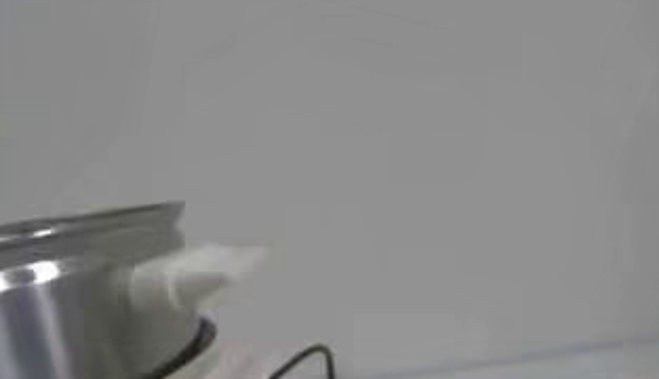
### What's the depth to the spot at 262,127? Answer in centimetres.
69.7

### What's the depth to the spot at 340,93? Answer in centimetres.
69.0

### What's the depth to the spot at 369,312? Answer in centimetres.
69.9

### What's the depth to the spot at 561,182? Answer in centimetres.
67.9

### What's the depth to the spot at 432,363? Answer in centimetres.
69.7

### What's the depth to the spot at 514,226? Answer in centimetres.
68.5

